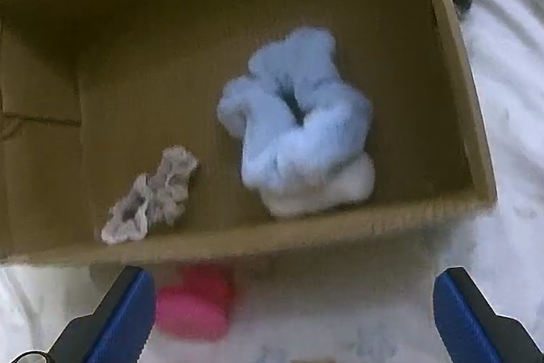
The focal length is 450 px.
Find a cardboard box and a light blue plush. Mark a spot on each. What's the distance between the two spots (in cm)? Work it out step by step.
Cardboard box: at (113, 36), depth ≈ 32.4 cm
Light blue plush: at (286, 157), depth ≈ 21.7 cm
Offset across the image ≈ 17.0 cm
Depth offset = 32.4 − 21.7 = 10.7 cm
Distance = √(offset across the image² + depth offset²) = √(17.0² + 10.7²) = 20.1 cm
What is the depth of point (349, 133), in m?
0.216
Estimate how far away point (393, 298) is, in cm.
22.7
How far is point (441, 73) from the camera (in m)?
0.240
